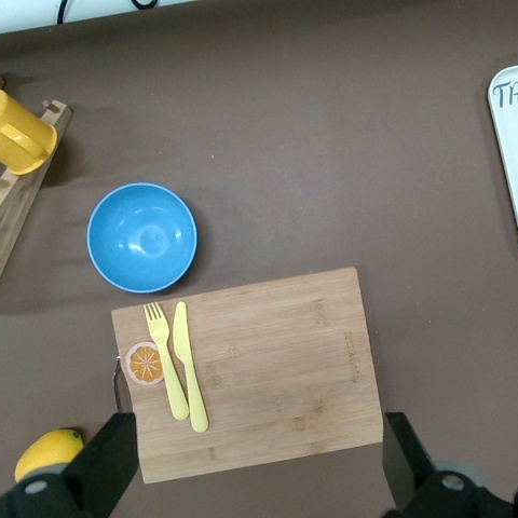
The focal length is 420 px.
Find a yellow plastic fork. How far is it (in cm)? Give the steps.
Position in the image: (158, 324)
Edge pixels: (152, 302), (181, 419)
Apparent span = sqrt((181 - 152)^2 + (419 - 302)^2) = 121 px
Actual span: about 15.9 cm
Depth = focal length * actual span / apparent span = 420 * 15.9 / 121 = 55.2 cm
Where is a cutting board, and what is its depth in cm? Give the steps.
Position in the image: (282, 356)
Edge pixels: (130, 396), (371, 354)
Apparent span = sqrt((371 - 130)^2 + (396 - 354)^2) = 245 px
Actual span: about 32.3 cm
Depth = focal length * actual span / apparent span = 420 * 32.3 / 245 = 55.4 cm
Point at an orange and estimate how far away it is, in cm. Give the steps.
Position in the image: (144, 364)
Edge pixels: (144, 342), (144, 384)
Apparent span = 384 - 342 = 42 px
Actual span: about 5.6 cm
Depth = focal length * actual span / apparent span = 420 * 5.6 / 42 = 56.0 cm
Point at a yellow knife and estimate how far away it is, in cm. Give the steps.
Position in the image: (181, 340)
Edge pixels: (176, 307), (200, 431)
Apparent span = sqrt((200 - 176)^2 + (431 - 307)^2) = 126 px
Actual span: about 16.6 cm
Depth = focal length * actual span / apparent span = 420 * 16.6 / 126 = 55.3 cm
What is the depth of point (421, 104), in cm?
56.5
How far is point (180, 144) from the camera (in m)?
0.562
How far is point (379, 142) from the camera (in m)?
0.565
